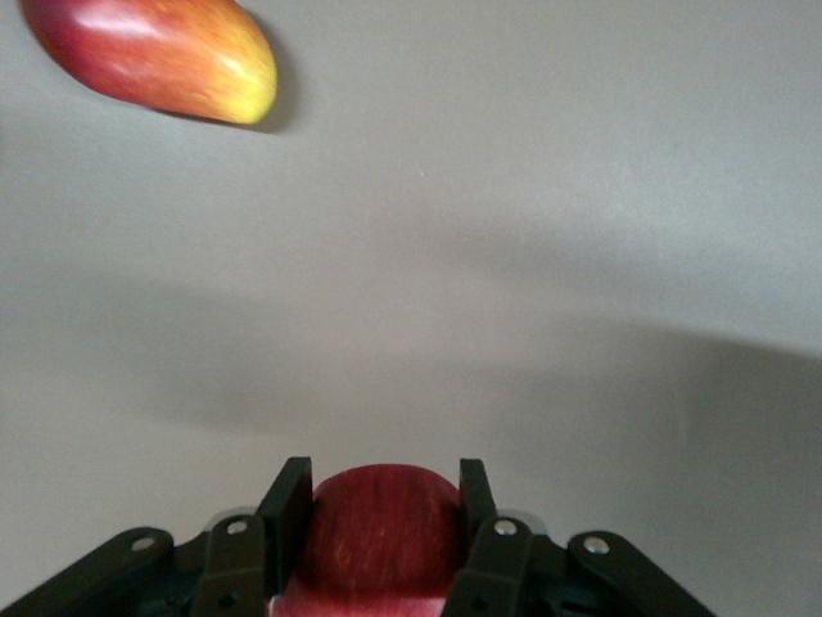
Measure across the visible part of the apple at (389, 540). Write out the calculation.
True span ≈ 4.0 cm
Endpoints: (307, 540), (464, 540)
Span in the image = 464 - 307 = 157 px
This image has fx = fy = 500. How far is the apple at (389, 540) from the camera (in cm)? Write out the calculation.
Depth = focal length * true span / span in the image = 500 * 4.0 / 157 = 12.7 cm
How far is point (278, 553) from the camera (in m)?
0.123
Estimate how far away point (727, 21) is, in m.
0.283
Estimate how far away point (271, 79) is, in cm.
25.0
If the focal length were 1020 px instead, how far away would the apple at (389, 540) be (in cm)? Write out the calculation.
Depth = focal length * true span / span in the image = 1020 * 4.0 / 157 = 26.0 cm
